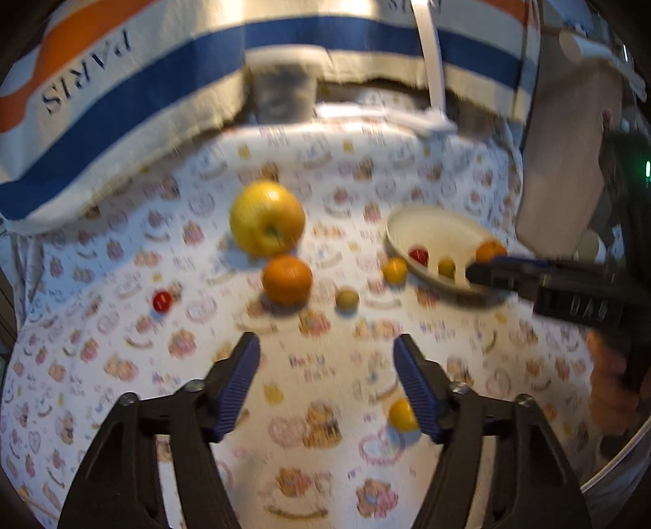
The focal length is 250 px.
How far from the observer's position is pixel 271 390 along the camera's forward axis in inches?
7.26

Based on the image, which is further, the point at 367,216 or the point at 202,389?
the point at 367,216

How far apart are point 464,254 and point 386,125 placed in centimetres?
21.9

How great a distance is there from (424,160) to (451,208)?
0.369 ft

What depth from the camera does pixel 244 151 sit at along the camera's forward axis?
0.865ft

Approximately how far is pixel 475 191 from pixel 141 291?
553 millimetres

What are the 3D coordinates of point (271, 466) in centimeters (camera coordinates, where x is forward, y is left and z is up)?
(13.7, 3.8, -14.0)

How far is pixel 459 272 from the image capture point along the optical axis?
0.969 feet

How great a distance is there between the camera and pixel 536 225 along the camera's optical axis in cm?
37.1

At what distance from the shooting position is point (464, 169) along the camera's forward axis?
14.50 inches

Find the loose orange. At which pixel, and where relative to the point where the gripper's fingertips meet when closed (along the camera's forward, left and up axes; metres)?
[286,278], offset (0.100, 0.034, 0.028)

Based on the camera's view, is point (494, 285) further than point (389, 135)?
No

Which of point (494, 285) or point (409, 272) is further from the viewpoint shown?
point (409, 272)

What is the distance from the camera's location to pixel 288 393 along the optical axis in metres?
0.18

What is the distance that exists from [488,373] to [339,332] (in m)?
0.16

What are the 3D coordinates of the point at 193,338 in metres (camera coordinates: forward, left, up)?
(0.213, 0.127, -0.064)

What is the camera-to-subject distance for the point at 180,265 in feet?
0.95

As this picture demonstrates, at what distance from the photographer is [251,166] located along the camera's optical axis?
0.28m
